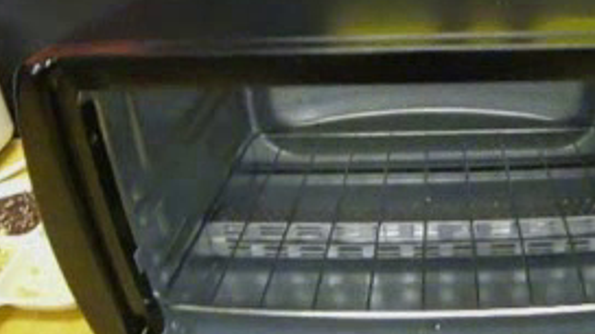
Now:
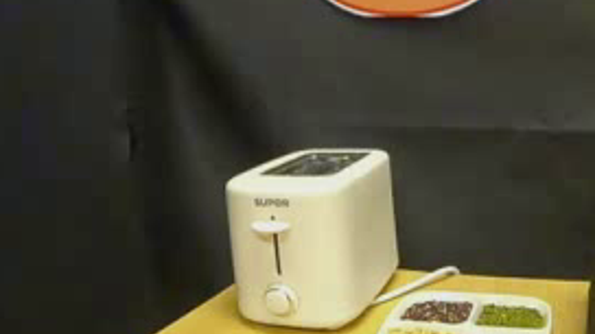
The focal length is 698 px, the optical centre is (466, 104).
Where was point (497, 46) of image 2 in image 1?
out of view
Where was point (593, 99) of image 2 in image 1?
out of view
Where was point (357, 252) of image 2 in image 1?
out of view
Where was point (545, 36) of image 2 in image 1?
out of view
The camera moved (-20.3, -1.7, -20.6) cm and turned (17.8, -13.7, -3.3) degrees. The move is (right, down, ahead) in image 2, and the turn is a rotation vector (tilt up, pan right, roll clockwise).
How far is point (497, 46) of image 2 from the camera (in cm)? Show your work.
Match in image 1: out of view, so can't triangulate
Estimated depth ~ 84.9 cm
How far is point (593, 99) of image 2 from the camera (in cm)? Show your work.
Match in image 1: out of view, so can't triangulate
Estimated depth ~ 83.1 cm
